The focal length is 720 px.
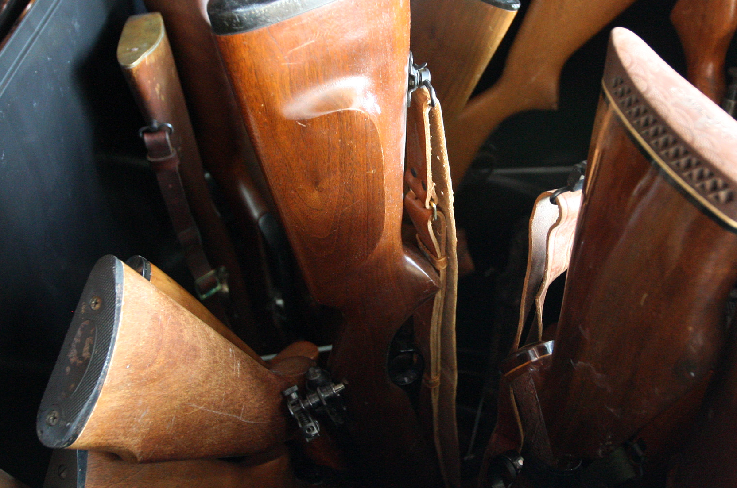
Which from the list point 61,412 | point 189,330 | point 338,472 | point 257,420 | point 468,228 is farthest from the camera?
point 468,228

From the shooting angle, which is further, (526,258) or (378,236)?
(526,258)

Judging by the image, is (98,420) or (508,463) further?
(508,463)

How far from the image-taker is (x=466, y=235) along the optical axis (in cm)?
100

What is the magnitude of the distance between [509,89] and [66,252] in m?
0.55

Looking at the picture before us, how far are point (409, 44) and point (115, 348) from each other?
34 centimetres

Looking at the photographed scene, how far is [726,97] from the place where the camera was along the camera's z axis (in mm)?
756

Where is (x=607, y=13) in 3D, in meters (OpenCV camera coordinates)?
(0.29, -0.28, 0.85)

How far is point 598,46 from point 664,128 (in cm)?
59

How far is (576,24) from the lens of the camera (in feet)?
2.83

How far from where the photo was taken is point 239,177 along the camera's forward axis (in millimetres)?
900

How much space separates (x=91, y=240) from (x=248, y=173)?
0.69 feet

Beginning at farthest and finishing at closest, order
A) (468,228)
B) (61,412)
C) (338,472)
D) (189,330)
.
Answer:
1. (468,228)
2. (338,472)
3. (189,330)
4. (61,412)

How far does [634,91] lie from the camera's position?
39 cm

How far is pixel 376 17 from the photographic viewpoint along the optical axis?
51 cm

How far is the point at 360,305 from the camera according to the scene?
67cm

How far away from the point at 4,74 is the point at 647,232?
53 cm

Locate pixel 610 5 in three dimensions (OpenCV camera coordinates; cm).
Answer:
(29, -28, 84)

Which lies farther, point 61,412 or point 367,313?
point 367,313

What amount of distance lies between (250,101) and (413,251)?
224 millimetres

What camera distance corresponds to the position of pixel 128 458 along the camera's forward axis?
53cm

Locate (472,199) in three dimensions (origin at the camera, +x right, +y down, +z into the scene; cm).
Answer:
(15, -6, 101)

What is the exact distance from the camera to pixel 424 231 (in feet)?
2.10
